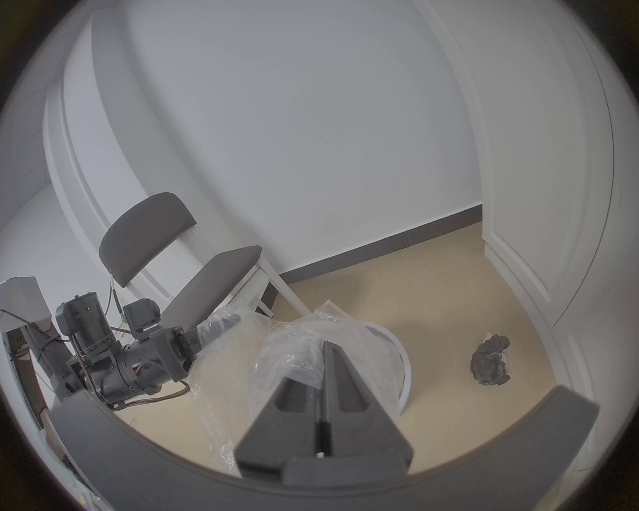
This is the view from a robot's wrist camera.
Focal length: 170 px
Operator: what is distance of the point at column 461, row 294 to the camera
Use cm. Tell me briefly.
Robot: Looks like 47.6 centimetres.
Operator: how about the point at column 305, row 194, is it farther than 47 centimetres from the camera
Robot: Yes.
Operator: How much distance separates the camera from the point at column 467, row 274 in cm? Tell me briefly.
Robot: I'd say 51.2 centimetres.
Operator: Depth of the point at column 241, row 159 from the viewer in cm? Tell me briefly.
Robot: Roughly 63.6 centimetres from the viewpoint.
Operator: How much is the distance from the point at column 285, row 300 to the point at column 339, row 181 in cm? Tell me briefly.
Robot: About 67.5 centimetres.
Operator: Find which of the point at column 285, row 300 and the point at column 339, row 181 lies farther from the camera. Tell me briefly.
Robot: My answer is the point at column 285, row 300.
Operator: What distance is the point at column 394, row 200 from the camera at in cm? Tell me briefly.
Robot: Approximately 66.5 centimetres.
